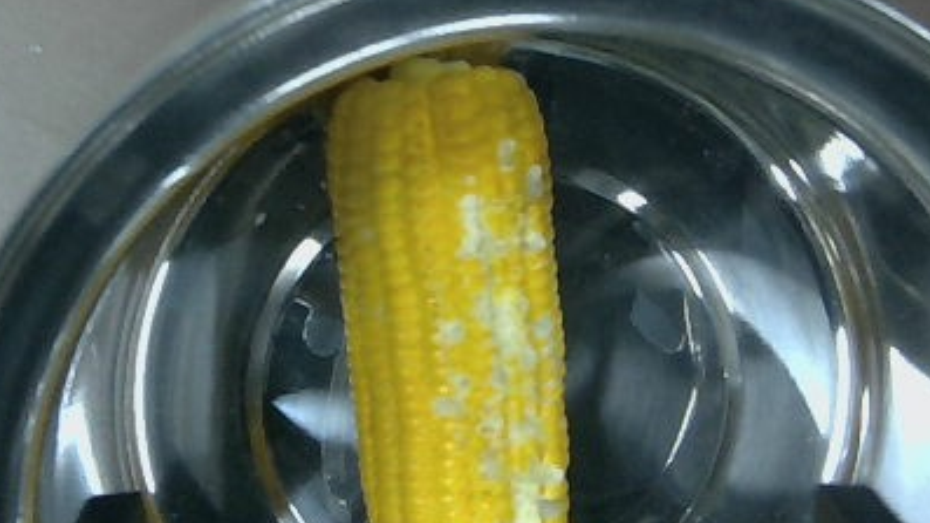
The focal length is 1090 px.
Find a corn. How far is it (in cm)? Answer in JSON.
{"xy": [439, 172], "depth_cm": 23.3}
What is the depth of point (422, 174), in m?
0.23
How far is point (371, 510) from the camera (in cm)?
25.1
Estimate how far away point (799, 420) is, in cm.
29.3
